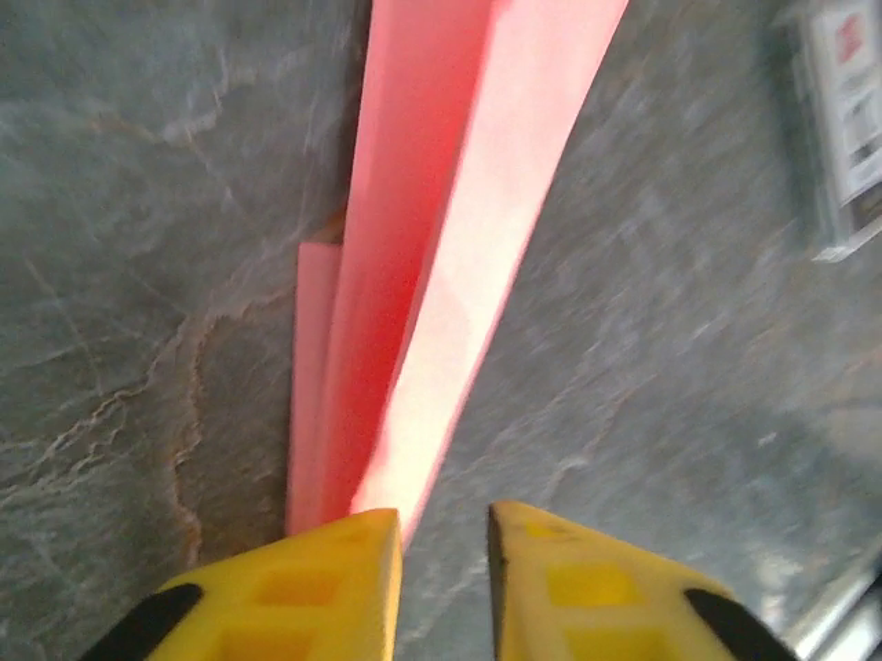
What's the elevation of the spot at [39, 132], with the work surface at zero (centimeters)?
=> About 0.0 cm.
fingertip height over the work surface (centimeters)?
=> About 2.3 cm.
